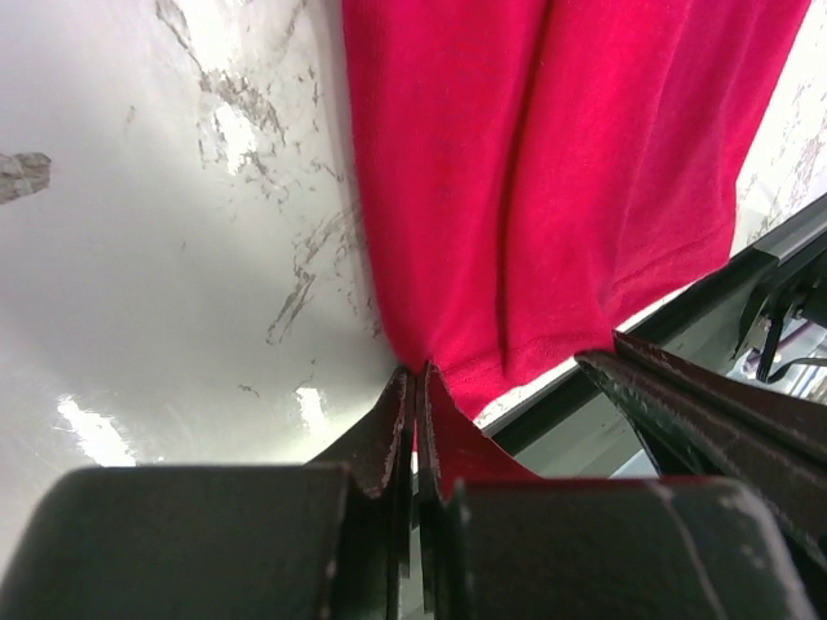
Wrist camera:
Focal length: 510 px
* **distance, fingertips to the red cloth at column 552, row 147:** 7.3 centimeters
